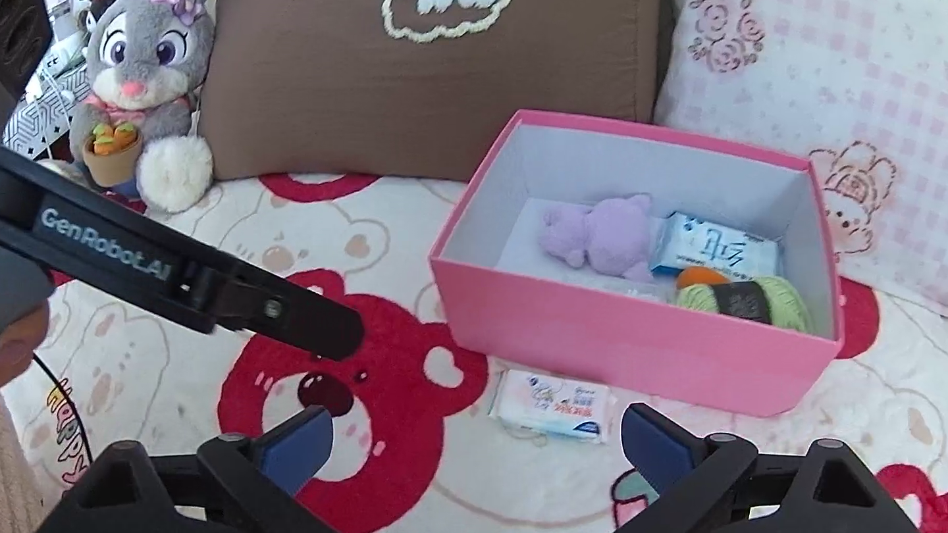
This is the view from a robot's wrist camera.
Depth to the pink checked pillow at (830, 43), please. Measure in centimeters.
about 28 cm

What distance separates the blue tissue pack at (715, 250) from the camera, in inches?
about 16 in

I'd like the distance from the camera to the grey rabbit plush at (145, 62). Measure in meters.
about 0.49 m

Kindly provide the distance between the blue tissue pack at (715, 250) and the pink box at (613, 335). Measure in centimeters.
about 17 cm

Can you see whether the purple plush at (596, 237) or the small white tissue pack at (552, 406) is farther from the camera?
the purple plush

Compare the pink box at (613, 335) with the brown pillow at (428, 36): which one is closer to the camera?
the pink box

